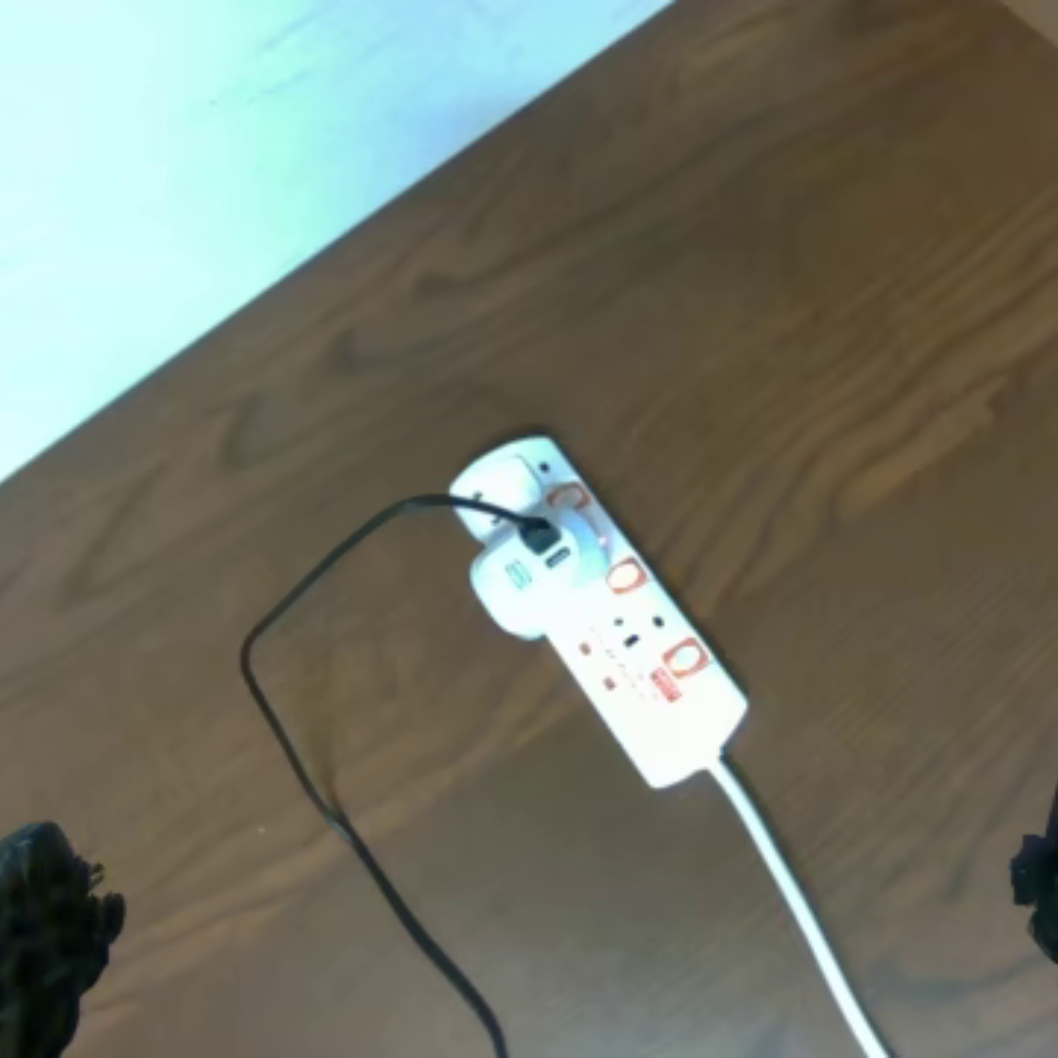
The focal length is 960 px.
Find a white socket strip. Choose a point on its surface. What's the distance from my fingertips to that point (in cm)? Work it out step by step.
Where the fingertips would meet: pixel (526, 874), depth ≈ 9.5 cm
White socket strip: pixel (633, 648), depth ≈ 49.8 cm
Ahead = object depth − fingertip depth = 49.8 − 9.5 = 40.3 cm
Right of the fingertips ≈ 5.5 cm
Down from the fingertips ≈ 3.0 cm
Distance = √(ahead² + right² + down²) = √(40.3² + 5.5² + 3.0²) = 40.8 cm
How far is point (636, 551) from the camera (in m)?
0.540
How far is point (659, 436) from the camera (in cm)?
55.6
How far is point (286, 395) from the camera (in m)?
0.622
